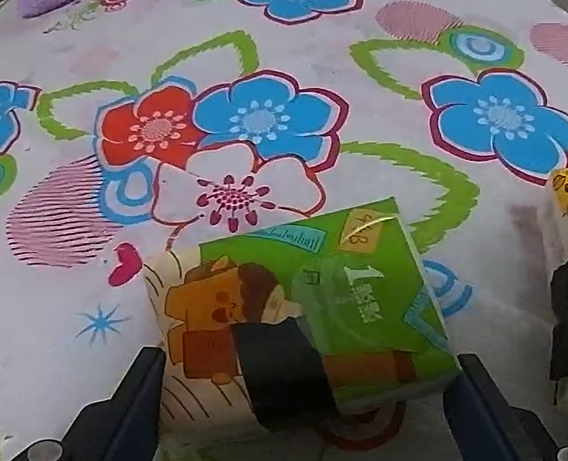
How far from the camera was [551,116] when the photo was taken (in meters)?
0.209

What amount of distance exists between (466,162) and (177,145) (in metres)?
0.126

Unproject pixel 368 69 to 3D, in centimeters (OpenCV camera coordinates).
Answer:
(4.3, -8.3, 24.1)

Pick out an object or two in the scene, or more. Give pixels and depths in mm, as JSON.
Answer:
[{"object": "green tissue pack", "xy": [301, 314], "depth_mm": 113}, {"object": "flowered tablecloth", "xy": [269, 54], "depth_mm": 257}]

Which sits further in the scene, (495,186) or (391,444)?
(495,186)

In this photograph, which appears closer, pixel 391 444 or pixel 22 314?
pixel 391 444

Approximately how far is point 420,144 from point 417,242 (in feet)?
0.174

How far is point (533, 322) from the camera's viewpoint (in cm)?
14.5

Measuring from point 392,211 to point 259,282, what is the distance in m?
0.040

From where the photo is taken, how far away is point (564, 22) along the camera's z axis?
0.890 ft

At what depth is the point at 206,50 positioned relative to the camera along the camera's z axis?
0.878 ft

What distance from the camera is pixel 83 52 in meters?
0.288

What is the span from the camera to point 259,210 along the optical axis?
187 mm

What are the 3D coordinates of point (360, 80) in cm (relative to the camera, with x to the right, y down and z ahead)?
(3.7, -7.4, 23.5)

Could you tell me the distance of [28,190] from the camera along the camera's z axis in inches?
8.19

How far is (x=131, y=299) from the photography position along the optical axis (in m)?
0.166

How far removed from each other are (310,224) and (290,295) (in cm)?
2.1

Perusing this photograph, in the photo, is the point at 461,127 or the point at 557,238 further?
the point at 461,127
